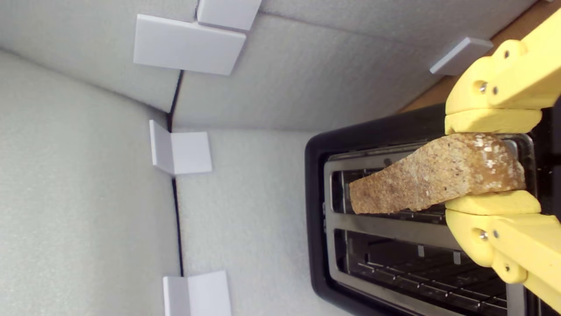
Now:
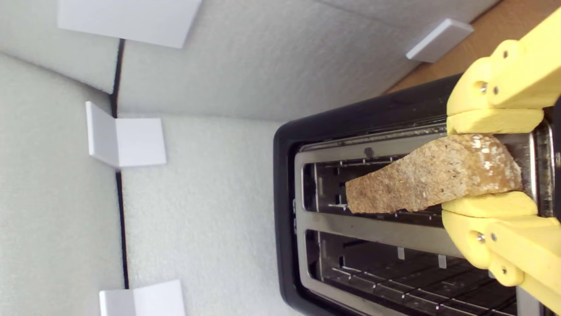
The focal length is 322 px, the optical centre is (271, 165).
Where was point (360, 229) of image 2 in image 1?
[381, 229]
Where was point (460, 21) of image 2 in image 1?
[479, 38]
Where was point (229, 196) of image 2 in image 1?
[266, 199]
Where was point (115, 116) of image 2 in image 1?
[170, 130]
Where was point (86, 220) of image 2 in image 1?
[152, 217]
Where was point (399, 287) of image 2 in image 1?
[416, 279]
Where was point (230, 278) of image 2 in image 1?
[268, 271]
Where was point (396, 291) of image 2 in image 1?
[413, 282]
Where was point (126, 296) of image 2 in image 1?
[182, 283]
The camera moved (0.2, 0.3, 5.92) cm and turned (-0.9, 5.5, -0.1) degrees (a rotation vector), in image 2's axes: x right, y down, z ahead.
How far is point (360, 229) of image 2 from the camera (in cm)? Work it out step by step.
In image 1: (381, 229)
Lens distortion: small
Without the rotation = (381, 229) rotated by (0.9, -5.5, 0.1) degrees = (347, 222)
Parallax in x = 347 - 360 = -13 px
Pixels from centre = 347 - 271 = 76 px
Depth = (focal length × move right - pixels from centre × move ahead) / parallax = (322 × 0.2 - 76 × 5.92) / (-13) = (64.4 - 449.92) / (-13) = -385.52 / (-13) = 29.7 cm
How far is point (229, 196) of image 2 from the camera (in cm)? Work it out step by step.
In image 1: (266, 199)
Lens distortion: small
Without the rotation = (266, 199) rotated by (0.9, -5.5, 0.1) degrees = (235, 194)
Parallax in x = 235 - 229 = 6 px, too small to triangulate
Depth ≈ 47.9 cm
